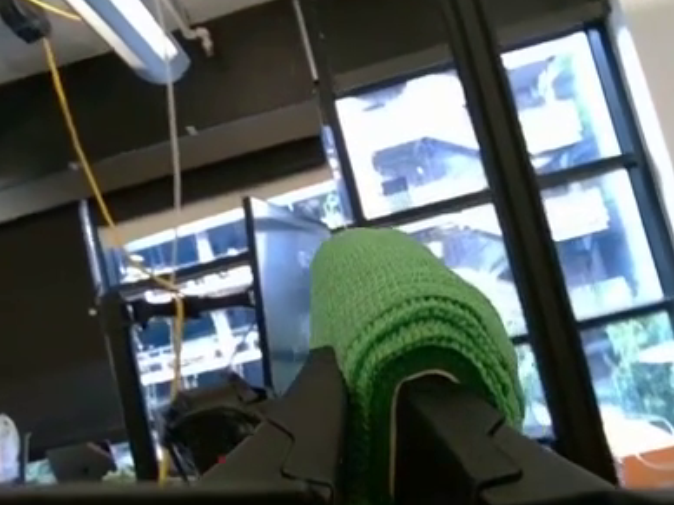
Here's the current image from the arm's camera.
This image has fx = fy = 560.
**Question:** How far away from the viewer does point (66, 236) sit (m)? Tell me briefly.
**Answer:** 3.17 m, roughly.

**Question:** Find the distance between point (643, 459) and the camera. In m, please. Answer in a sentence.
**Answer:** It's 2.58 m away.

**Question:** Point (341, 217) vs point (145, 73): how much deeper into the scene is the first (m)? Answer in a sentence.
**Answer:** Point (341, 217) sits 0.90 m further back.

